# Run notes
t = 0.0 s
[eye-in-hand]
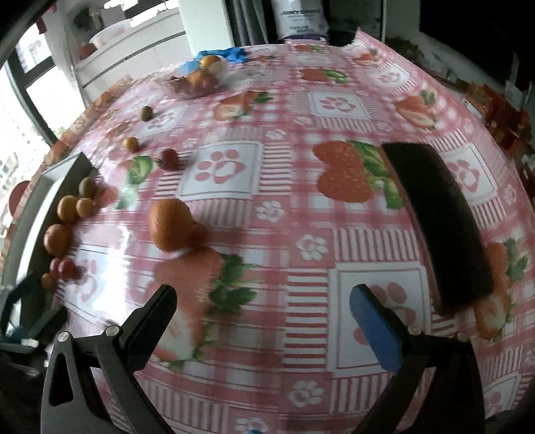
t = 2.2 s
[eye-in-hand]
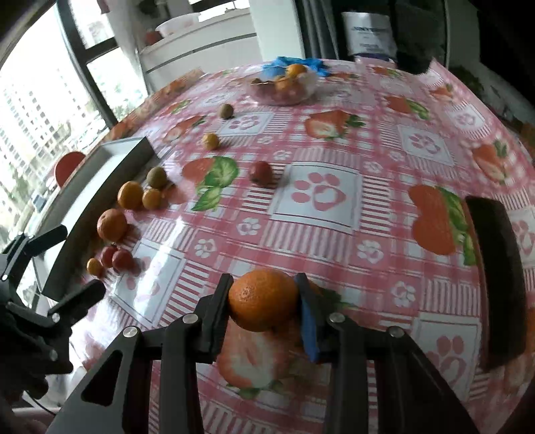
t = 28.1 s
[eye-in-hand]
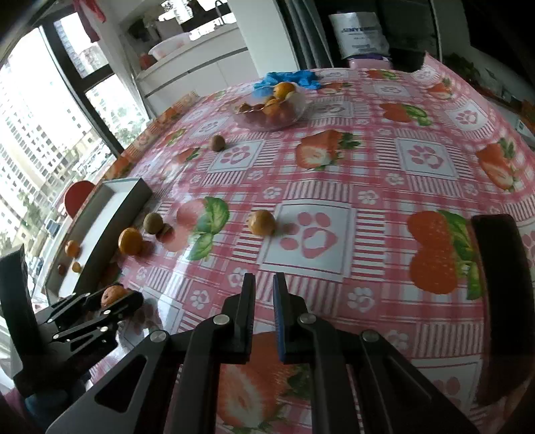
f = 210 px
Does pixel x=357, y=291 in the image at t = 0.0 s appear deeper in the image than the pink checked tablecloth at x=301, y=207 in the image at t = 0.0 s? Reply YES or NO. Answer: NO
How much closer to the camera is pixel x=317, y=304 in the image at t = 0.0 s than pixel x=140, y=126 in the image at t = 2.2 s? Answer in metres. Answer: 0.307 meters
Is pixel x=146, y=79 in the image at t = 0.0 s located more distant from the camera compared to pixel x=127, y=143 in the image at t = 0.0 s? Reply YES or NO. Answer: YES
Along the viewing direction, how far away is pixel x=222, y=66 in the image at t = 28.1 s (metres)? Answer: 1.129 meters
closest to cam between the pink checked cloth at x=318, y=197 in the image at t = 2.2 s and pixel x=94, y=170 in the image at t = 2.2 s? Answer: The pink checked cloth at x=318, y=197 in the image at t = 2.2 s
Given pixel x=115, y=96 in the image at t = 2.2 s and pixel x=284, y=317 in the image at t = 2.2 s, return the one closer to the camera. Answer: Pixel x=284, y=317 in the image at t = 2.2 s
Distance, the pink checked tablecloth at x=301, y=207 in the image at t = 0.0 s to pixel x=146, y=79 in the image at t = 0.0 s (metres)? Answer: 0.699 meters
